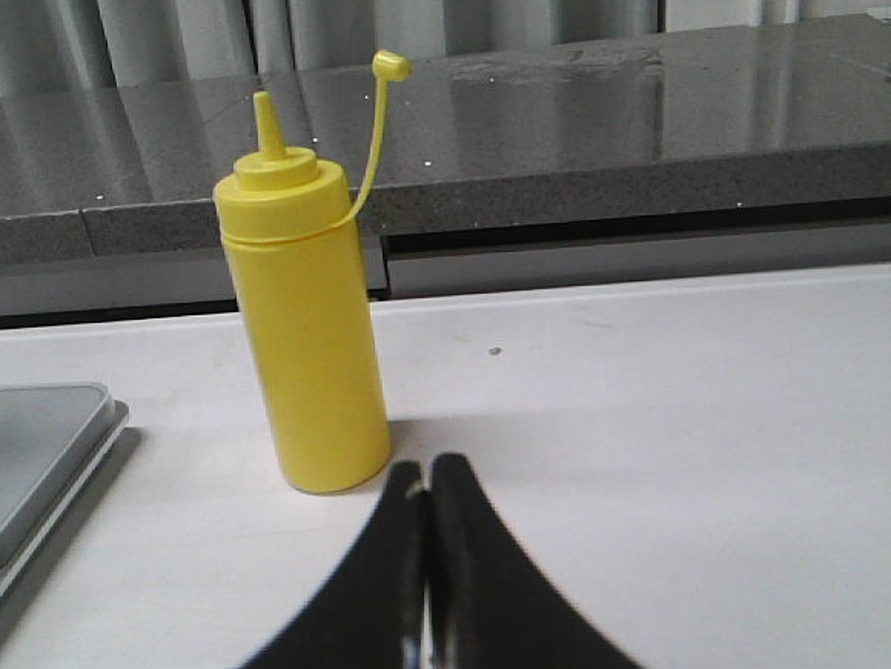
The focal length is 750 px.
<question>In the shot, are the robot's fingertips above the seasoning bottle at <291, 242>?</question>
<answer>no</answer>
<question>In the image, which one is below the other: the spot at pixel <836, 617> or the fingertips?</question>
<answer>the spot at pixel <836, 617></answer>
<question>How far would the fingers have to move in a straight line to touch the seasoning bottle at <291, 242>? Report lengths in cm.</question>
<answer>23.7</answer>
